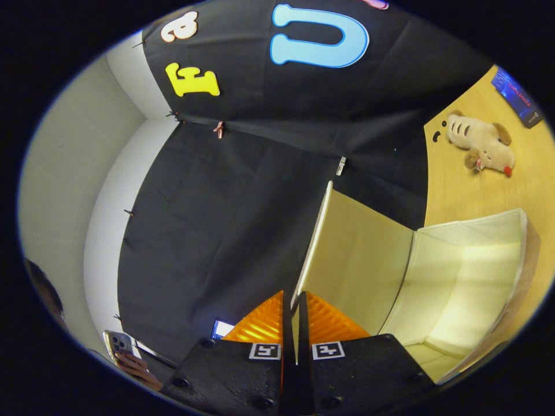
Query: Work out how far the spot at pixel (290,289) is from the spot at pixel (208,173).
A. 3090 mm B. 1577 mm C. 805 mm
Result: C
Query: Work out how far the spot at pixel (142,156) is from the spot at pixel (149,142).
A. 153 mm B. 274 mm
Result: A
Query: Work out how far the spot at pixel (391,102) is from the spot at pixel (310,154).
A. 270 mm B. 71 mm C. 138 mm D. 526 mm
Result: D
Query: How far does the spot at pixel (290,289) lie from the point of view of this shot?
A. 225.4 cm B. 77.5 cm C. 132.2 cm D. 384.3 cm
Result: B
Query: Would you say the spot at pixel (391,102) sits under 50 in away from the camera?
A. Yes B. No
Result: A
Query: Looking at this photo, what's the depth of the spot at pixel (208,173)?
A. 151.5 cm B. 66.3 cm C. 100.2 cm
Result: C
